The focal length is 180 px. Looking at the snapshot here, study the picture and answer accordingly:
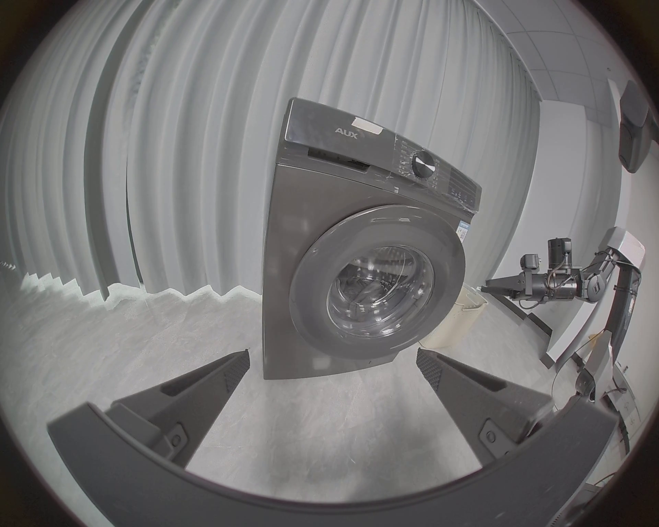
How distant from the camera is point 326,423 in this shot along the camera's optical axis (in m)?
0.489

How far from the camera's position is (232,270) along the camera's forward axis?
91.1 centimetres

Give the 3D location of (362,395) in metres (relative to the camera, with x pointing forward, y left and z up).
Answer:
(0.612, -0.142, -0.543)

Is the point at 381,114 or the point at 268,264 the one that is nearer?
the point at 268,264

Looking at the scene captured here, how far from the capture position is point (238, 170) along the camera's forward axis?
2.196ft

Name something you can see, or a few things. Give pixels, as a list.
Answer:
- washing machine [363, 260]

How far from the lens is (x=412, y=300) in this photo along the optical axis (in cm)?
53.2

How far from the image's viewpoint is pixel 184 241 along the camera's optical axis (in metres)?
0.723

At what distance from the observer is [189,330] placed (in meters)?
0.674

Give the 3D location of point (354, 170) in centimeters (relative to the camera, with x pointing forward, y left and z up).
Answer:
(31.3, -5.0, 17.4)

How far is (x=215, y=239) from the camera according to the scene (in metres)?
0.766

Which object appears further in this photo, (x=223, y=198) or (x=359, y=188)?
(x=223, y=198)

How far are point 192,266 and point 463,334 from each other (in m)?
1.658

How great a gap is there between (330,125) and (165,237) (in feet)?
2.971

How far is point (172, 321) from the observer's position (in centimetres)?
67.7

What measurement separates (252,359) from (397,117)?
1.332 metres

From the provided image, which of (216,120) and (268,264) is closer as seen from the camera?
(268,264)

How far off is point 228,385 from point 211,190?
846 millimetres
